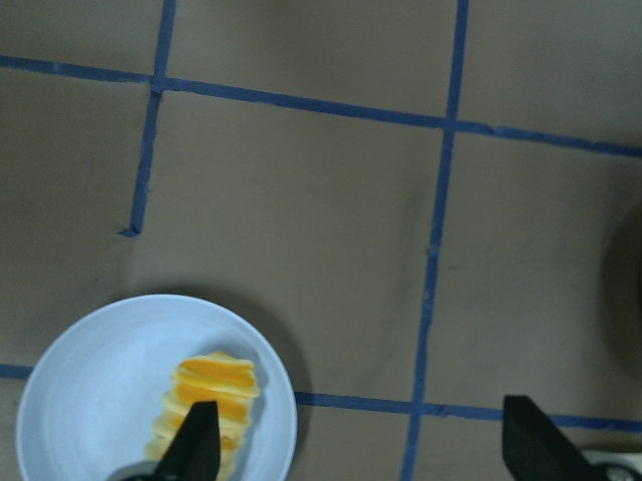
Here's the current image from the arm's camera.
[request] What is the Euclidean distance between the surface at (x=226, y=210) and the surface at (x=347, y=365)? Use cm.
[reply] 16.0 cm
[request] How far does the camera sit from the surface at (x=502, y=152)? Use cm.
[reply] 39.9 cm
[request] which of the surface at (x=510, y=425) and the surface at (x=548, y=385) does the camera see from farther away
[reply] The surface at (x=548, y=385)
[request] How far does the surface at (x=502, y=152) sit from the surface at (x=158, y=60)? Use cm.
[reply] 29.4 cm
